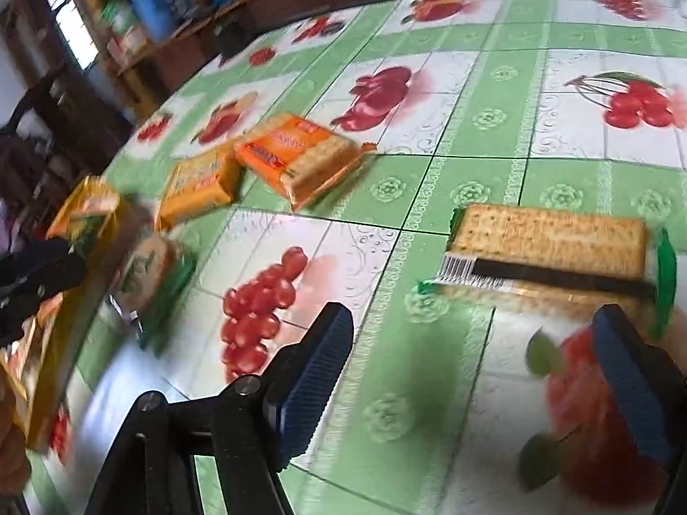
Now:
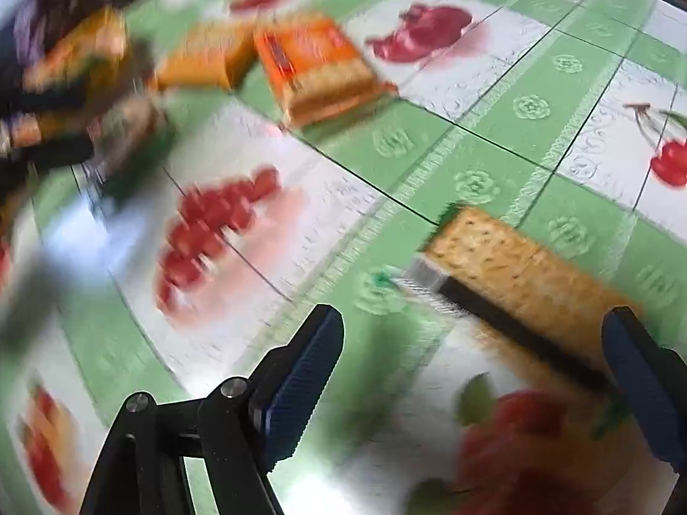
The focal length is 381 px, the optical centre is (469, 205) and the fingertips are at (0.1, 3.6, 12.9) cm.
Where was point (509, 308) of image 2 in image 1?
[534, 262]
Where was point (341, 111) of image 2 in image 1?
[336, 180]
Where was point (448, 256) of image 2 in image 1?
[469, 246]
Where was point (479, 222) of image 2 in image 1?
[483, 212]
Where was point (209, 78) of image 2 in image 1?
[207, 200]
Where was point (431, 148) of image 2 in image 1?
[422, 181]
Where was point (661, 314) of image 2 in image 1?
[665, 224]
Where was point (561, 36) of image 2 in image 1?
[490, 54]
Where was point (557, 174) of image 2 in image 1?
[531, 158]
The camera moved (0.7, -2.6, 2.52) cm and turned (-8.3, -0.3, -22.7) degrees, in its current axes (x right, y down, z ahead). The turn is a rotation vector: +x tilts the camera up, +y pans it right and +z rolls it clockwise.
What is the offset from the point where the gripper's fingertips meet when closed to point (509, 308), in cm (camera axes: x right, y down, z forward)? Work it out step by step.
Same point in image 1: (534, 262)
Lens distortion: small
Corrected for the turn = (534, 262) rotated by (8.3, 0.3, 22.7) degrees = (519, 228)
Shift in y = 228 − 308 = -80 px
Pixels from centre = 228 − 205 = 23 px
Depth = (focal length × move down − pixels from centre × move ahead) ÷ shift = (381 × (-2.6) − 23 × 2.52) ÷ (-80) = (-990.6 − 57.96) ÷ (-80) = -1048.56 ÷ (-80) = 13.1 cm
Right of the camera = (x − centre x) × depth ÷ focal length = (509 − 469) × 13.1 ÷ 381 = 1.4 cm
Down from the camera = (y − centre y) × depth ÷ focal length = (308 − 205) × 13.1 ÷ 381 = 3.5 cm
Offset = (right, down, depth) − fingertips = (1.4, 3.5, 13.1) − (0.1, 3.6, 12.9) = (1.3, -0.1, 0.2) cm
If I closed now, would that point be between the fingertips? yes
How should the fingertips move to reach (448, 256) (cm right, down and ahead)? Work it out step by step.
Same point in image 1: (469, 246)
Lens distortion: small
Corrected for the turn = (469, 246) rotated by (8.3, 0.3, 22.7) degrees = (466, 189)
Shift in y = 189 − 256 = -67 px
Pixels from centre = 189 − 205 = -16 px
Depth = (focal length × move down − pixels from centre × move ahead) ÷ shift = (381 × (-2.6) − (-16) × 2.52) ÷ (-67) = (-990.6 − (-40.32)) ÷ (-67) = -950.28 ÷ (-67) = 14.2 cm
Right of the camera = (x − centre x) × depth ÷ focal length = (448 − 469) × 14.2 ÷ 381 = -0.8 cm
Down from the camera = (y − centre y) × depth ÷ focal length = (256 − 205) × 14.2 ÷ 381 = 1.9 cm
Offset = (right, down, depth) − fingertips = (-0.8, 1.9, 14.2) − (0.1, 3.6, 12.9) = (-0.9, -1.7, 1.3) cm
If I closed now, would that point be between the fingertips? no
